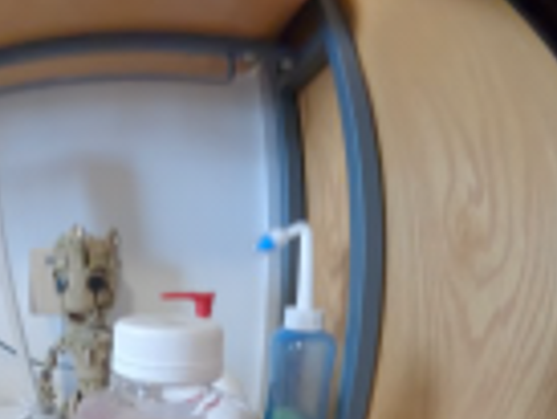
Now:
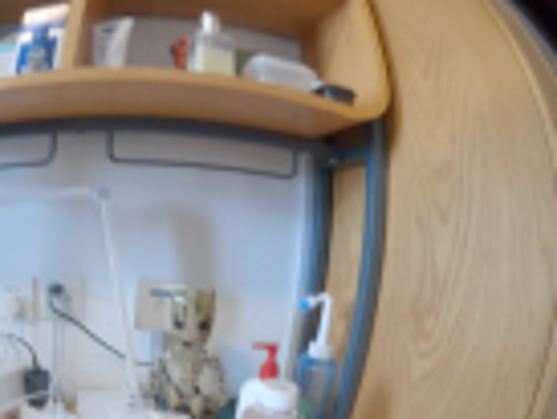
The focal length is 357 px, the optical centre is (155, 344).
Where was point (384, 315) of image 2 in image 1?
[400, 240]
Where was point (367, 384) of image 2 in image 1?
[390, 366]
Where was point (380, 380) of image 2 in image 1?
[411, 352]
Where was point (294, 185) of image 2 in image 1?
[249, 119]
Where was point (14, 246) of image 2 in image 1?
out of view
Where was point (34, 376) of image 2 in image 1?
out of view
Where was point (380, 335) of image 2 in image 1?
[399, 276]
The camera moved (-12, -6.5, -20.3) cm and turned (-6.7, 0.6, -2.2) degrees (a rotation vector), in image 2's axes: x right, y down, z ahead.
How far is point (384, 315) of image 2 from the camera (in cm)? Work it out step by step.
Match in image 1: (400, 240)
Lens distortion: too large to triangulate
Depth ~ 43.2 cm
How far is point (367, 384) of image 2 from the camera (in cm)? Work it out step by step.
Match in image 1: (390, 366)
Lens distortion: too large to triangulate
Depth ~ 47.1 cm
